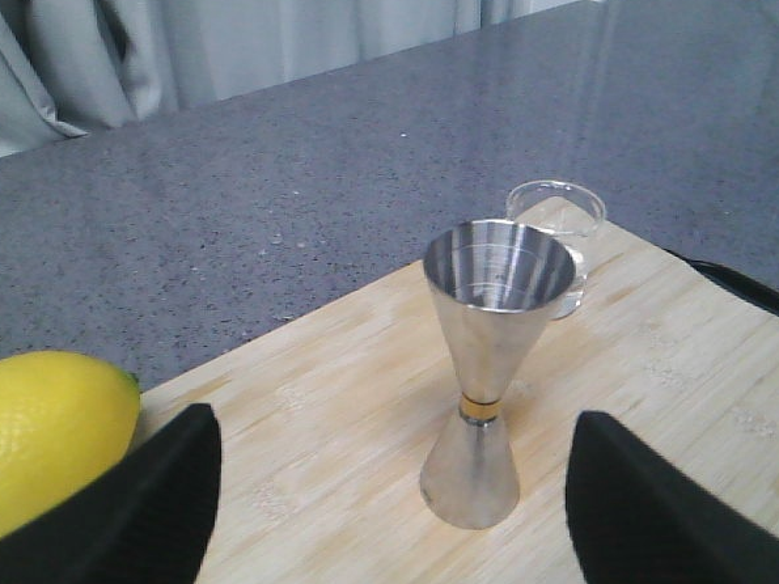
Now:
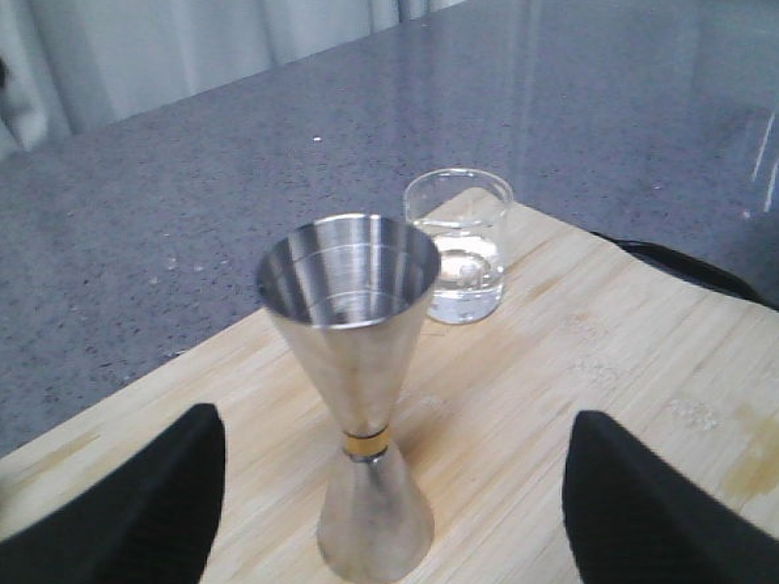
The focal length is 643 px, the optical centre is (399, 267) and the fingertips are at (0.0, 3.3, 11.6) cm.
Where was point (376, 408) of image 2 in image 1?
[499, 381]
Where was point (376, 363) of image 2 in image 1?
[512, 343]
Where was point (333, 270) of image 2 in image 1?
[478, 263]
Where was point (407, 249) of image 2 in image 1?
[546, 256]
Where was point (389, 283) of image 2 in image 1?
[523, 281]
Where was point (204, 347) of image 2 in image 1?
[317, 315]
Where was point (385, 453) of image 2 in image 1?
[494, 420]
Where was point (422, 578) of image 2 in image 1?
[510, 527]
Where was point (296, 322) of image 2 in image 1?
[452, 300]
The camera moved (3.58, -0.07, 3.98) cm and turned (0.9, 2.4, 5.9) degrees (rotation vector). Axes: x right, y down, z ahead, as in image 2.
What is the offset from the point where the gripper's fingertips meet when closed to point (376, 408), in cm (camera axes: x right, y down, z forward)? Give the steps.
Match in image 1: (499, 381)
Lens distortion: small
Without the rotation = (499, 381) rotated by (-0.9, -2.4, -5.9) degrees = (484, 381)
Disparity in x = 484 − 376 = 108 px
Pixels from centre = 484 − 399 = 85 px
Depth = (focal length × move right − pixels from centre × move ahead) ÷ disparity = (643 × 3.58 − 85 × 3.98) ÷ 108 = (2301.94 − 338.3) ÷ 108 = 1963.64 ÷ 108 = 18.2 cm
Right of the camera = (x − centre x) × depth ÷ focal length = (376 − 399) × 18.2 ÷ 643 = -0.7 cm
Down from the camera = (y − centre y) × depth ÷ focal length = (408 − 267) × 18.2 ÷ 643 = 4.0 cm
From the fingertips = (right, down, depth) − fingertips = (-0.7, 4.0, 18.2) − (0.0, 3.3, 11.6) = (-0.7, 0.7, 6.6) cm
Between the fingers? no
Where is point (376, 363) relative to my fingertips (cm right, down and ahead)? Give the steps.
Match in image 1: (512, 343)
Lens distortion: small
Without the rotation = (512, 343) rotated by (-0.9, -2.4, -5.9) degrees = (492, 342)
Disparity in x = 492 − 376 = 116 px
Pixels from centre = 492 − 399 = 93 px
Depth = (focal length × move right − pixels from centre × move ahead) ÷ disparity = (643 × 3.58 − 93 × 3.98) ÷ 116 = (2301.94 − 370.14) ÷ 116 = 1931.8 ÷ 116 = 16.7 cm
Right of the camera = (x − centre x) × depth ÷ focal length = (376 − 399) × 16.7 ÷ 643 = -0.6 cm
Down from the camera = (y − centre y) × depth ÷ focal length = (363 − 267) × 16.7 ÷ 643 = 2.5 cm
From the fingertips = (right, down, depth) − fingertips = (-0.6, 2.5, 16.7) − (0.0, 3.3, 11.6) = (-0.6, -0.8, 5.1) cm
Between the fingers? no
